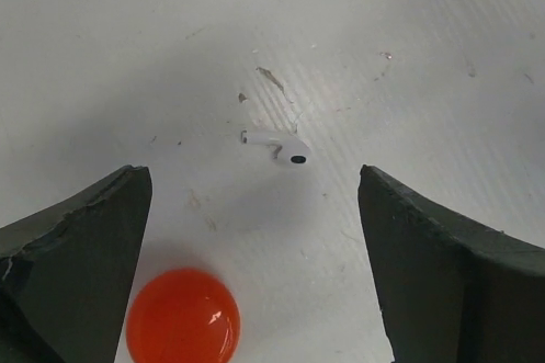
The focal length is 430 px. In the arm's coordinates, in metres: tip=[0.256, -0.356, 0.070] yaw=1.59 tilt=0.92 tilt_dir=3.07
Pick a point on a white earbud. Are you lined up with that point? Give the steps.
White earbud: pixel (293, 151)
Spot straight below the gripper: (241, 165)
Gap right in the image ≈ 0.024 m
Gap up in the image ≈ 0.007 m
Image right, in the arm's axes = (cos(yaw), sin(yaw)) = (cos(1.59), sin(1.59)) = (-0.019, 1.000)
Image up, in the arm's axes = (-sin(yaw), cos(yaw)) = (-1.000, -0.019)
Move = gap right · image right + gap up · image up = 0.024 · (-0.019, 1.000) + 0.007 · (-1.000, -0.019) = (-0.007, 0.024) m
Target = tip + move = (0.256, -0.356) + (-0.007, 0.024) = (0.249, -0.332) m
Distance to move = √((-0.007)² + 0.024²) = 0.025 m
Lined up (within 0.02 m)? 0.025 ≥ 0.02, so no
